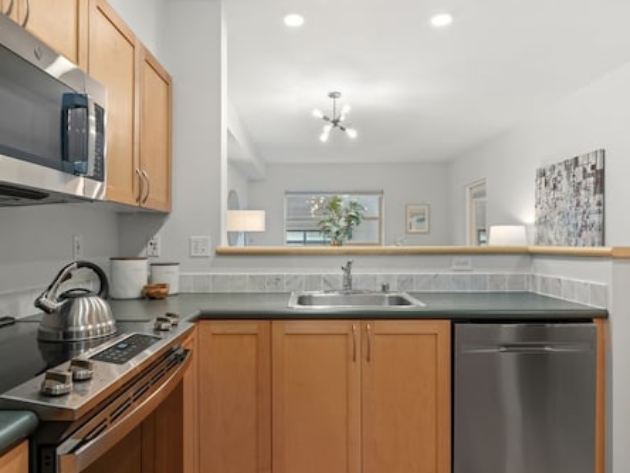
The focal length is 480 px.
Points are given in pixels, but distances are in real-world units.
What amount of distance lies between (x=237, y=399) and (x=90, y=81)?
4.22ft

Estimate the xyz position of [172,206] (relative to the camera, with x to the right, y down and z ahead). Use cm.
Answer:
(-76, -16, 254)

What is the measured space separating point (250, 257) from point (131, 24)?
4.10 ft

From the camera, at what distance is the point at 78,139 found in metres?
1.29

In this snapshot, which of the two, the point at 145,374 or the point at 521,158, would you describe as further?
the point at 521,158

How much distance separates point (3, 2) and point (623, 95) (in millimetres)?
4161

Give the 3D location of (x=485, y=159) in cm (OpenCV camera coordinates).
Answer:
(238, -107, 673)

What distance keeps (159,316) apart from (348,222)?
178 cm

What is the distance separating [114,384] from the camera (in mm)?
1000

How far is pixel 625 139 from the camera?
3.74 meters

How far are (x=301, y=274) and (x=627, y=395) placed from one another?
1517mm

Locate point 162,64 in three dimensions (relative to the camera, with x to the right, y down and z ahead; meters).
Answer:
(-0.83, -0.93, 2.58)

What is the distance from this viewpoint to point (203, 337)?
1.92 m

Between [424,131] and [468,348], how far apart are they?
473cm

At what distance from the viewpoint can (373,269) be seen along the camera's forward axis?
2579 mm

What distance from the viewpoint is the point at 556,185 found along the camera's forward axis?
467 cm

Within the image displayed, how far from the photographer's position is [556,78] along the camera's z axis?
164 inches

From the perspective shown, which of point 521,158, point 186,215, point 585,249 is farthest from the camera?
point 521,158

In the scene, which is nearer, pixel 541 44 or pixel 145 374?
pixel 145 374

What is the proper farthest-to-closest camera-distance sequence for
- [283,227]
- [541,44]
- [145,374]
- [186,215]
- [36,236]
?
1. [283,227]
2. [541,44]
3. [186,215]
4. [36,236]
5. [145,374]

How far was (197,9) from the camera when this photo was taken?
105 inches

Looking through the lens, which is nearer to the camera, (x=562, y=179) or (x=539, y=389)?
(x=539, y=389)

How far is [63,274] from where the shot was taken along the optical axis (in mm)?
1390
